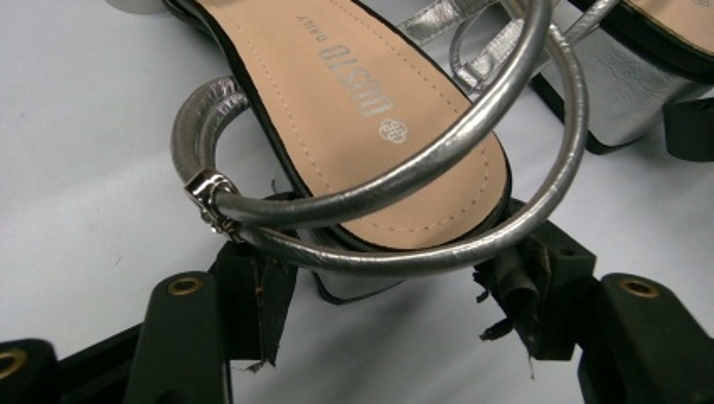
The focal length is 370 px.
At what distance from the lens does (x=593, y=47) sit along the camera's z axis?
0.464 feet

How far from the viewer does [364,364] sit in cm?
11.3

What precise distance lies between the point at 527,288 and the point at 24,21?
0.722 feet

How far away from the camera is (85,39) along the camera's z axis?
15.8cm

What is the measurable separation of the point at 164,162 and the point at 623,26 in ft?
0.571

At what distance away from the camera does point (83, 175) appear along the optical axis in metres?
0.129

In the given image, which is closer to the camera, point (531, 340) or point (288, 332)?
point (531, 340)

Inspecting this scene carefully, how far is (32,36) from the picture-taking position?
0.155 m

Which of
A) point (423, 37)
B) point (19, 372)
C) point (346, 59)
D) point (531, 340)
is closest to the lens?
point (19, 372)

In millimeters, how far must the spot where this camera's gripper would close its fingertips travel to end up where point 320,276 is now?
27

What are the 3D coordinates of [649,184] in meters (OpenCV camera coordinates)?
(0.127, -0.008, 0.158)

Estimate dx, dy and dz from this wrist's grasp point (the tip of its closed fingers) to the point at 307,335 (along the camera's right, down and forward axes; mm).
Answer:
(-25, 34, 1)

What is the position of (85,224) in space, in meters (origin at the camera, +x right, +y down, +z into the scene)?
(-0.091, 0.008, 0.122)

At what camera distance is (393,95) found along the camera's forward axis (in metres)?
0.094

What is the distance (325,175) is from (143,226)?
0.264 feet

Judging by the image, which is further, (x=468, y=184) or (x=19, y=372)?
(x=468, y=184)

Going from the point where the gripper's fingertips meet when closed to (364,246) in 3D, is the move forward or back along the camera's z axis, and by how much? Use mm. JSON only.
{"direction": "back", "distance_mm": 41}

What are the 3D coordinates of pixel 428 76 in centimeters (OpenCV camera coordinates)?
(1.9, -3.4, 9.8)

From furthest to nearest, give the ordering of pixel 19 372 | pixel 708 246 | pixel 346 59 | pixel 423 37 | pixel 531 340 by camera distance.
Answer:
pixel 708 246 → pixel 423 37 → pixel 346 59 → pixel 531 340 → pixel 19 372

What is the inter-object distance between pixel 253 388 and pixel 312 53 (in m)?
0.097

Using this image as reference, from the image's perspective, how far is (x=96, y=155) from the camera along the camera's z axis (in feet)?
0.438

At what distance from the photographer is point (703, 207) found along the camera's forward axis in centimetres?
15.5

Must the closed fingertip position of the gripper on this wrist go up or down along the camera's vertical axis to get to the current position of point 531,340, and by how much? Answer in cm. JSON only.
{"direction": "down", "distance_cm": 2.1}

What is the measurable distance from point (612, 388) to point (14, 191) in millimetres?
176

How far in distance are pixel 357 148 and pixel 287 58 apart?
0.114 ft

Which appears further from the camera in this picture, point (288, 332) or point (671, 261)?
point (671, 261)

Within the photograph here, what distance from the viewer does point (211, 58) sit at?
0.529 ft
